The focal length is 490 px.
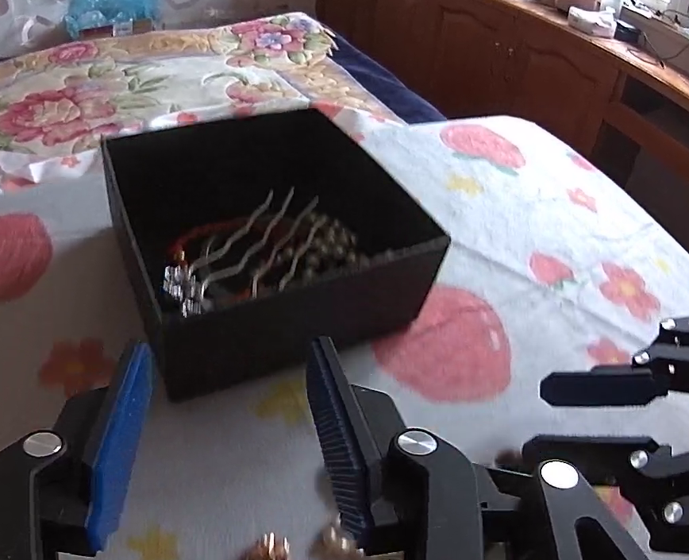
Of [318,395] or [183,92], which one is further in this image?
[183,92]

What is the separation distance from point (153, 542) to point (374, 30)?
6.669 ft

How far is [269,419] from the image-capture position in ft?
0.64

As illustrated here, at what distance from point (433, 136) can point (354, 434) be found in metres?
0.35

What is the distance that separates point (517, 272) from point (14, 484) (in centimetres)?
28.3

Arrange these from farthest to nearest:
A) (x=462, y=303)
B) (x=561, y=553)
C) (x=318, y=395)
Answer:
(x=462, y=303) > (x=318, y=395) > (x=561, y=553)

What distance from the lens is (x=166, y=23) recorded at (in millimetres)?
1755

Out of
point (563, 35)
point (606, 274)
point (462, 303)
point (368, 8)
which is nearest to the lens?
point (462, 303)

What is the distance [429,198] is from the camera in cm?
33.0

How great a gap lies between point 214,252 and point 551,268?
0.21m

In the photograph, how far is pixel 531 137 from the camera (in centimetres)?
44.0

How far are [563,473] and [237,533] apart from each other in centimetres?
12.7

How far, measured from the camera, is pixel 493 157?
39.3 cm

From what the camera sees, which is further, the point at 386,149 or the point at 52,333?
the point at 386,149

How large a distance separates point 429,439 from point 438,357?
0.507 ft

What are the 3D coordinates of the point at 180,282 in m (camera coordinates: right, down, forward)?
(-0.075, 0.002, 0.217)

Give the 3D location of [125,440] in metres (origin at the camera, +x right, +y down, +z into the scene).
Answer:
(-0.041, 0.032, 0.085)

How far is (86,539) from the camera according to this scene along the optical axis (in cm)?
6.0

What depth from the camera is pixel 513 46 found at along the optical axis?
4.373 ft

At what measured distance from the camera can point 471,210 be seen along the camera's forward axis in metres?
0.33

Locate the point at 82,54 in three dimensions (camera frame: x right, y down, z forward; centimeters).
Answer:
(-67.4, -59.7, 105.2)

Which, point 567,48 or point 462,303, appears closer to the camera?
point 462,303

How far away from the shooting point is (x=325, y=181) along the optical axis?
0.28 metres
